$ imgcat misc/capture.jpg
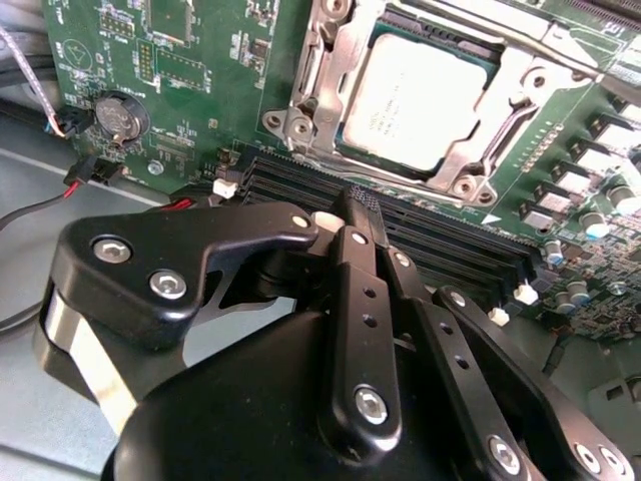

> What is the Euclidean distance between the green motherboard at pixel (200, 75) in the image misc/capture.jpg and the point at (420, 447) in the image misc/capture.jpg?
14.8 cm
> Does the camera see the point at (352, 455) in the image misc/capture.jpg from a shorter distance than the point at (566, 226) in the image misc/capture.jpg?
Yes
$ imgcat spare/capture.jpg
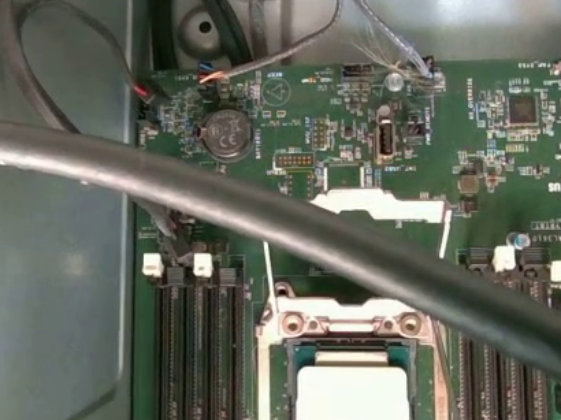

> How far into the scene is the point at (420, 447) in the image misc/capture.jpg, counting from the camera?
6.9 cm
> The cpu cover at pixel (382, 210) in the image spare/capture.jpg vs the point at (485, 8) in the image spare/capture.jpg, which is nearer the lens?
The cpu cover at pixel (382, 210) in the image spare/capture.jpg
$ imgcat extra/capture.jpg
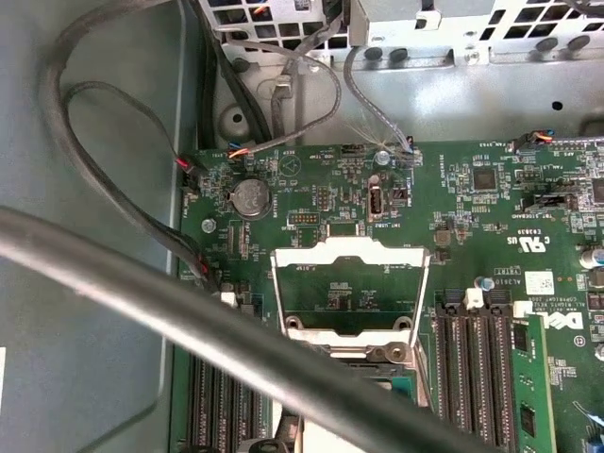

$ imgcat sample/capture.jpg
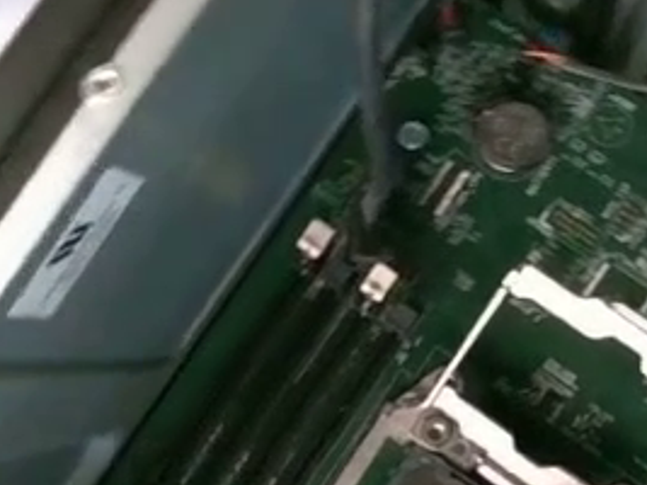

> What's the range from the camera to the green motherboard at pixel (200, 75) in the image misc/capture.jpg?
15.5 cm
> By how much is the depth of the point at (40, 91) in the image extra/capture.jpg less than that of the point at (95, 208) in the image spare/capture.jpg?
8.7 cm
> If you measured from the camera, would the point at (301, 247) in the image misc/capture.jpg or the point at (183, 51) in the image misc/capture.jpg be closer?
The point at (301, 247) in the image misc/capture.jpg
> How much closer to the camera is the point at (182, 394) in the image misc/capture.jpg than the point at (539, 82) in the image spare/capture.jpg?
16.0 cm
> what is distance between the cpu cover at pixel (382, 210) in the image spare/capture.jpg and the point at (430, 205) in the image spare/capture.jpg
1.5 cm
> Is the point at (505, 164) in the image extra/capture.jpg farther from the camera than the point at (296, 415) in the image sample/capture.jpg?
No
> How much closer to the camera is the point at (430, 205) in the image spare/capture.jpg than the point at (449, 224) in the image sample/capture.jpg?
9.8 cm
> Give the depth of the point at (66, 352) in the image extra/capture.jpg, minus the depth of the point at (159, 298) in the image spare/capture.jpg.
-10.0 cm
